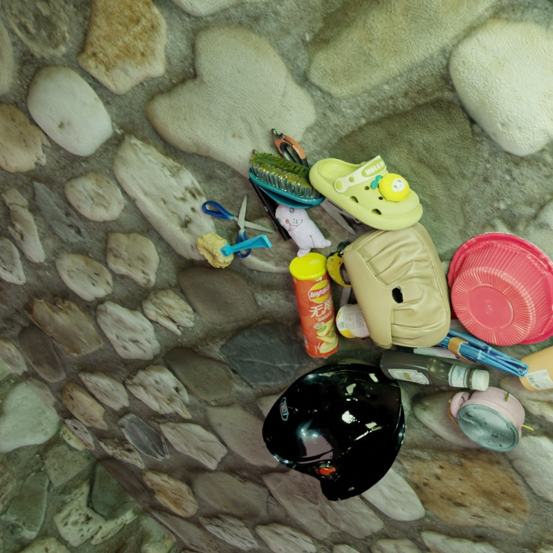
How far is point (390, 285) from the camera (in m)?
1.058
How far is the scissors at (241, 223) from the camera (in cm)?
134.9
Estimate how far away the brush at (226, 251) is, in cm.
133.8
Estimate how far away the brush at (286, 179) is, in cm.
115.0
